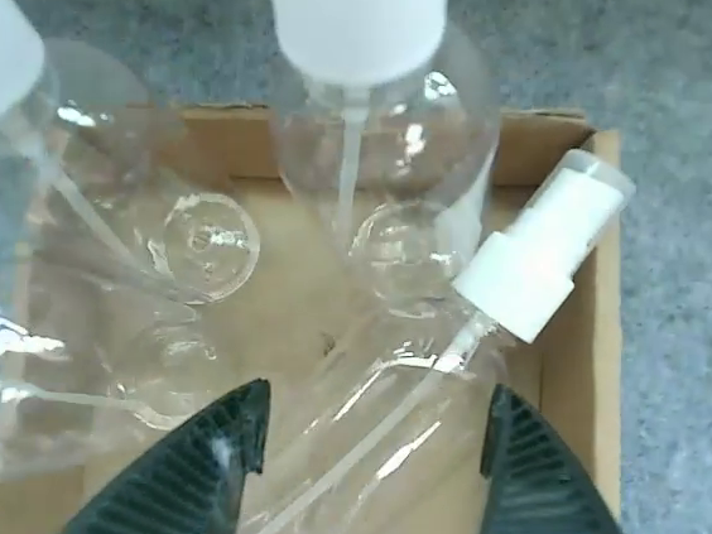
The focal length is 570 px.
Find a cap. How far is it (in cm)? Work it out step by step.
Position in the image: (516, 279)
Opposite edges: (489, 316), (606, 165)
Span in the image = √((606 - 489)² + (316 - 165)²) = 191 px
Real span ≈ 4.1 cm
Distance from the camera = focal length · real span / span in the image = 570 · 4.1 / 191 = 12.2 cm
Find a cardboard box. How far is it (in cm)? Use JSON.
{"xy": [567, 374], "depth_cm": 14.3}
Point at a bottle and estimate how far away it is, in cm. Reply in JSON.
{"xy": [331, 461], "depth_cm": 16.9}
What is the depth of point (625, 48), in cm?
18.2
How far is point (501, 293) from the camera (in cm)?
12.5
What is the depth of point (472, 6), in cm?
19.2
